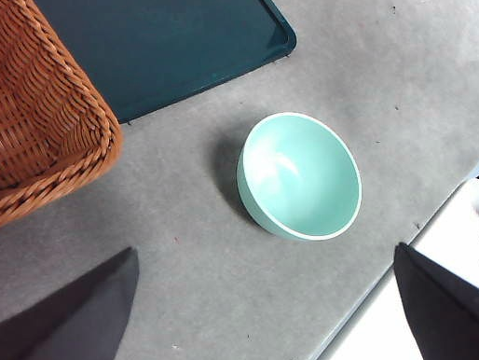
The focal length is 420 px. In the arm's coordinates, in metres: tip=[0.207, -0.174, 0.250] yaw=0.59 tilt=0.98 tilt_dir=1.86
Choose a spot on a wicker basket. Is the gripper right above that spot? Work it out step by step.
Wicker basket: at (42, 133)
Going straight down, the gripper lands at: (140, 357)
Error right in the picture ≈ -0.100 m
Error up in the picture ≈ 0.149 m
Picture right, in the arm's axes = (cos(yaw), sin(yaw)) = (cos(0.59), sin(0.59)) = (0.831, 0.556)
Picture up, in the arm's axes = (-sin(yaw), cos(yaw)) = (-0.556, 0.831)
Move = error right × picture right + error up × picture up = -0.100 × (0.831, 0.556) + 0.149 × (-0.556, 0.831) = (-0.166, 0.068) m
New position = tip + move = (0.207, -0.174) + (-0.166, 0.068) = (0.041, -0.106) m
Length of the move = √((-0.166)² + 0.068²) = 0.179 m
Lined up (within 0.02 m)? 0.179 ≥ 0.02, so no
